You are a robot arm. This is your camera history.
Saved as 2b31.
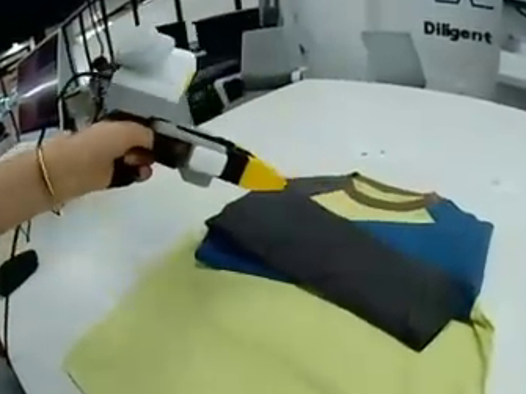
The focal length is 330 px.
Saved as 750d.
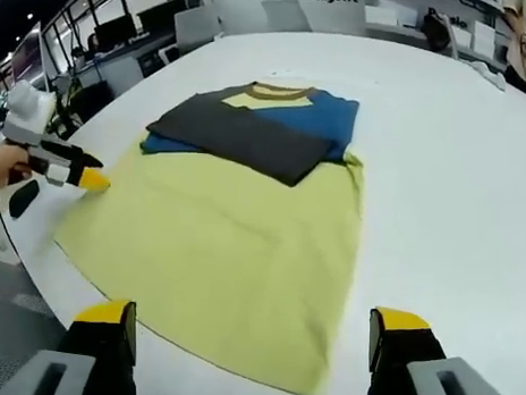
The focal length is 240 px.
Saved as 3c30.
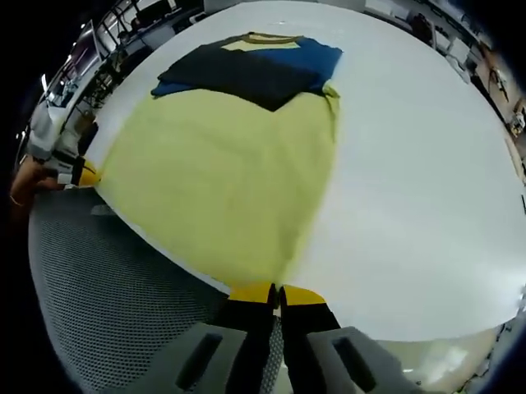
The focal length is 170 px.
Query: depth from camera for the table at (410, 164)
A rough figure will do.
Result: About 0.15 meters
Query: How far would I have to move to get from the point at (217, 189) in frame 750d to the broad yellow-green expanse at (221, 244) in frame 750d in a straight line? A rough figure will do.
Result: About 0.07 meters
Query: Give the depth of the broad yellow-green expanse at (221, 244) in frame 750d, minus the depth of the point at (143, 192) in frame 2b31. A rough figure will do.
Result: -0.36 meters
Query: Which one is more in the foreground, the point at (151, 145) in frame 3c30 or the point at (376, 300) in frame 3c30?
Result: The point at (376, 300) in frame 3c30
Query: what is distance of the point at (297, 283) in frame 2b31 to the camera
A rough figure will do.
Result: About 0.32 meters
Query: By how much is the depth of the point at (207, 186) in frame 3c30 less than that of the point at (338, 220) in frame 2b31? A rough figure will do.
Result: 0.23 meters
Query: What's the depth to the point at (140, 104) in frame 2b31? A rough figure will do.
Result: About 0.25 meters
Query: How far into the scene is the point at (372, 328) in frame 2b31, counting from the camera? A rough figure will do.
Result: About 0.26 meters
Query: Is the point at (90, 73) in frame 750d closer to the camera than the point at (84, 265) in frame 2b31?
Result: No
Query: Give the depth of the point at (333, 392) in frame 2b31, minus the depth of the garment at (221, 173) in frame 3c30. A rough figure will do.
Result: 0.05 meters
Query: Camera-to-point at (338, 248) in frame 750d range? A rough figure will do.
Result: About 0.20 meters
